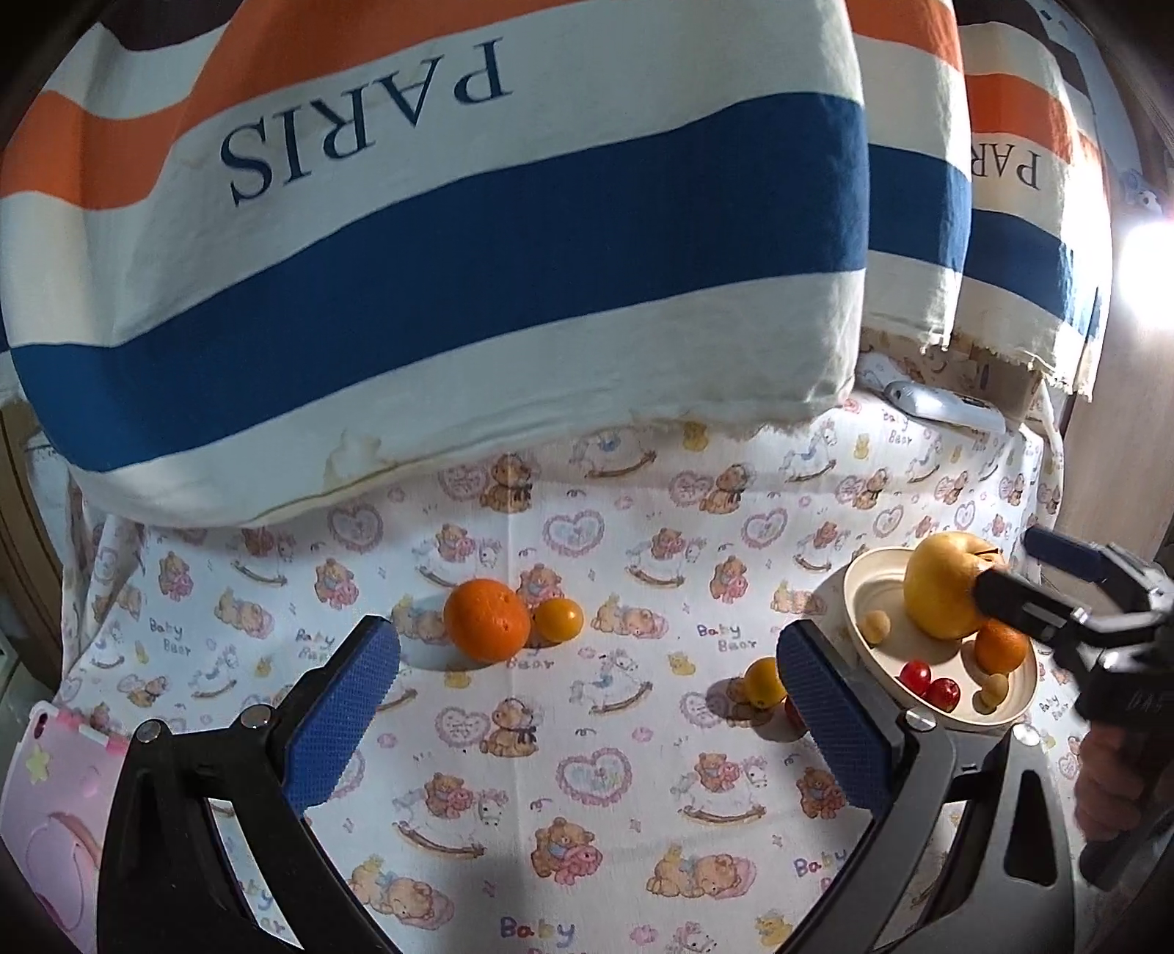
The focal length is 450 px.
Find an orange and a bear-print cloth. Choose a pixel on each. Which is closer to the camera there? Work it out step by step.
Orange: pixel (486, 621), depth ~ 23.1 cm
Bear-print cloth: pixel (596, 783), depth ~ 18.4 cm
Depths: 18.4 < 23.1
Answer: bear-print cloth
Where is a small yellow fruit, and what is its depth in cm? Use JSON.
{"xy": [764, 687], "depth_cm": 21.7}
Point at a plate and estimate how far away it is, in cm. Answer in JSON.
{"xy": [874, 581], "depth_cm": 31.3}
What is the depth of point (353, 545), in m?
0.25
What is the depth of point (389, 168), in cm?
12.9
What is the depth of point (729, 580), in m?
0.31
